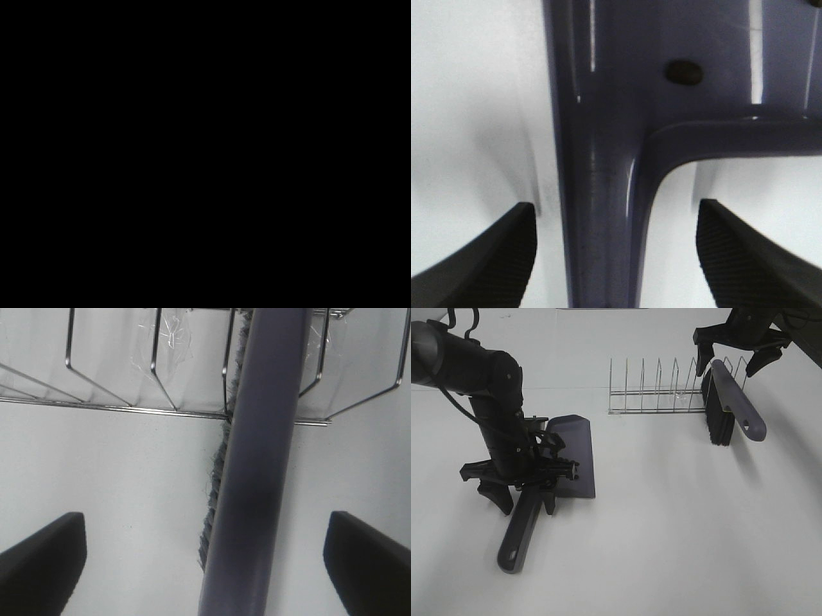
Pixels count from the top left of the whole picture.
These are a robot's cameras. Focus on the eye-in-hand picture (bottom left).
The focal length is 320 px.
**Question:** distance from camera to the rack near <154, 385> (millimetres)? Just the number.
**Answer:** 254

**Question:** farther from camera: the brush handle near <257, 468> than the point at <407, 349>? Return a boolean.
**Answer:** False

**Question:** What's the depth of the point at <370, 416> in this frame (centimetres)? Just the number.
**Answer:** 24.2

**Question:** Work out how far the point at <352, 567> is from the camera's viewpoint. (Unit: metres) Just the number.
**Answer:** 0.102

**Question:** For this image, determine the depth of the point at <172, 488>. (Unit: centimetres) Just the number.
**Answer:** 25.7

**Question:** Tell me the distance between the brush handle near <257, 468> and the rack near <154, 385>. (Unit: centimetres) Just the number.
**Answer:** 13.8

